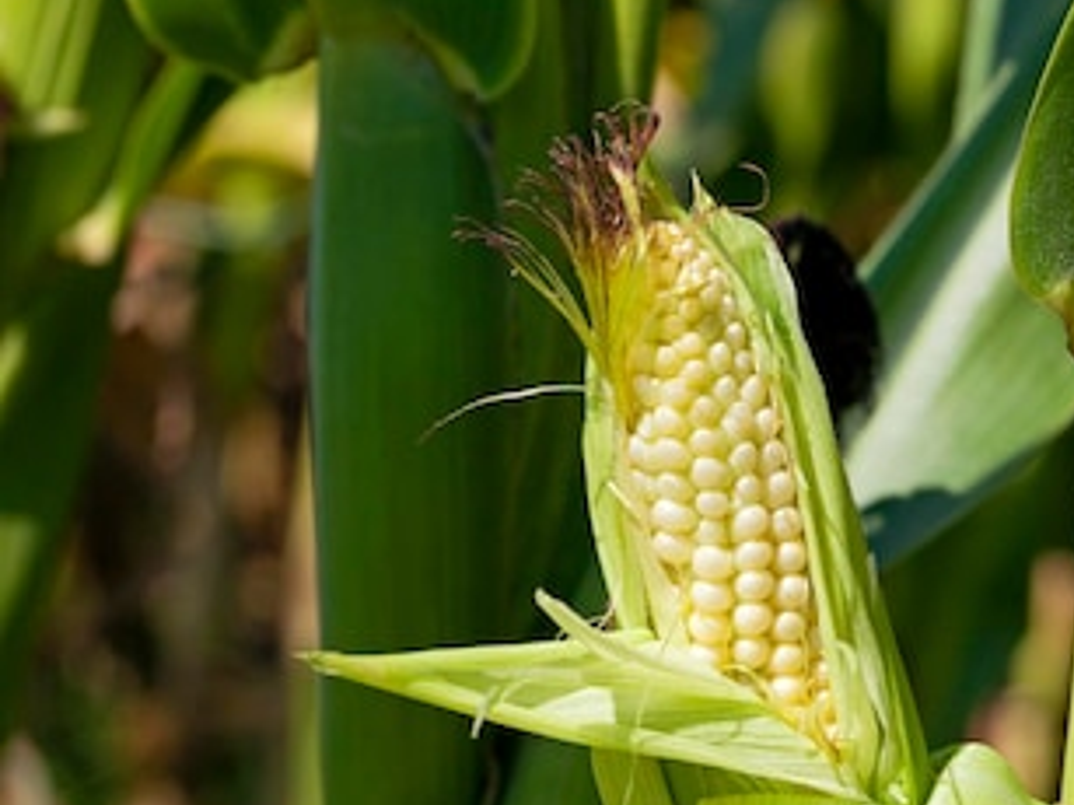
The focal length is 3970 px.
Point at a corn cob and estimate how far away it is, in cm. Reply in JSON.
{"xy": [690, 428], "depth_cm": 80.7}
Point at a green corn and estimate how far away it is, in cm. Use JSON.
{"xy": [771, 719], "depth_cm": 80.7}
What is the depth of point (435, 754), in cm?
98.1
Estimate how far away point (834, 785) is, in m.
0.798
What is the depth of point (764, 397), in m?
0.815
